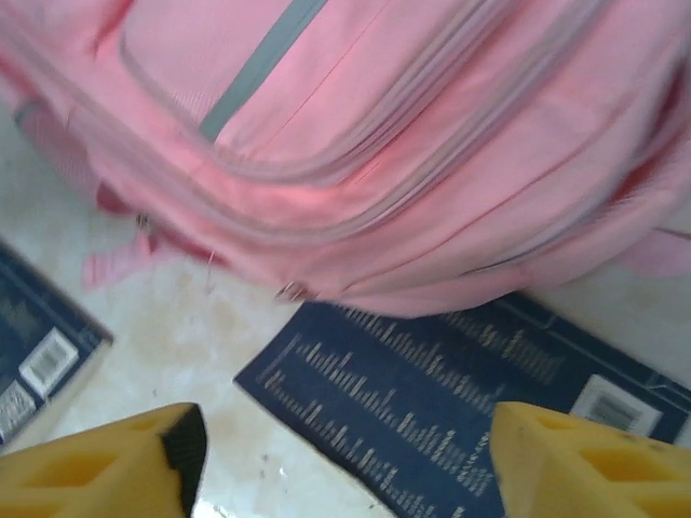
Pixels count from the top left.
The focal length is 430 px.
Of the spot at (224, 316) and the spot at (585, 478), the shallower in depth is the spot at (585, 478).
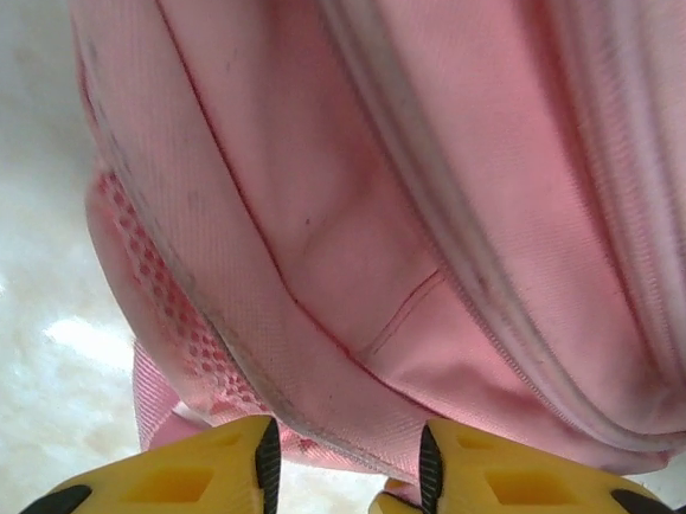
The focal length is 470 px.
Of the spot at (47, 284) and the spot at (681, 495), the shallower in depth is the spot at (47, 284).
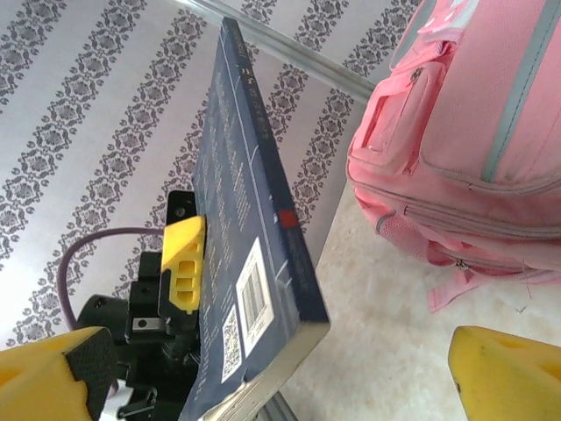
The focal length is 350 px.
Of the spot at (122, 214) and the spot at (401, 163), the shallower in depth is the spot at (401, 163).
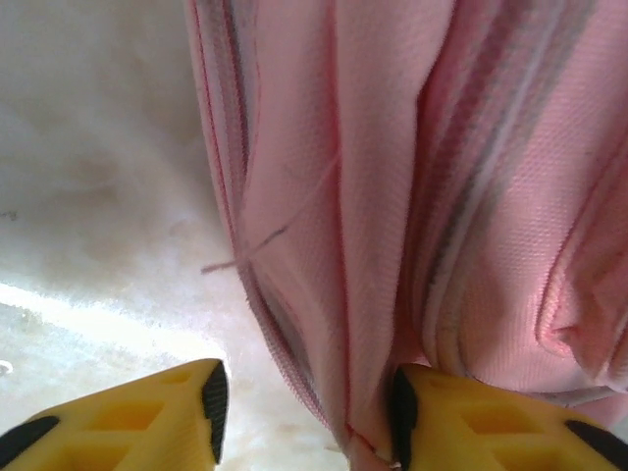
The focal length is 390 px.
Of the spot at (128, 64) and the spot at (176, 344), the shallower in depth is the spot at (128, 64).
